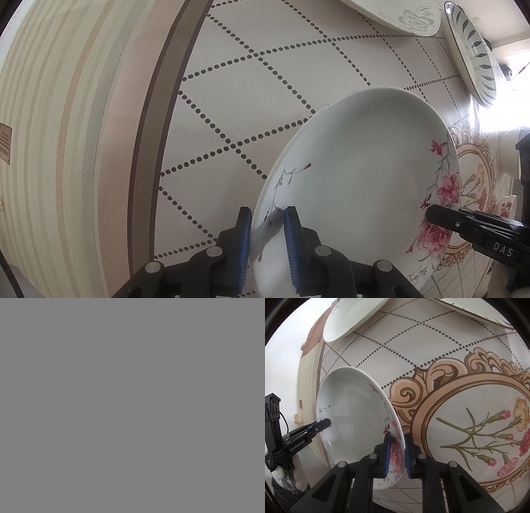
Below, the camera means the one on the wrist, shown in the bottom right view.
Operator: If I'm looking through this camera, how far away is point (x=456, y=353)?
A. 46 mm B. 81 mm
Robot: B
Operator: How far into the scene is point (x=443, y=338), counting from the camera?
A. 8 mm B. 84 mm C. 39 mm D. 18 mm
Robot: B
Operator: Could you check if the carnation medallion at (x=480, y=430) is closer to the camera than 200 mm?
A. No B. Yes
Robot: B
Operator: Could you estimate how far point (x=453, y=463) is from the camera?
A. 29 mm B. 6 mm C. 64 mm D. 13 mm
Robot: C
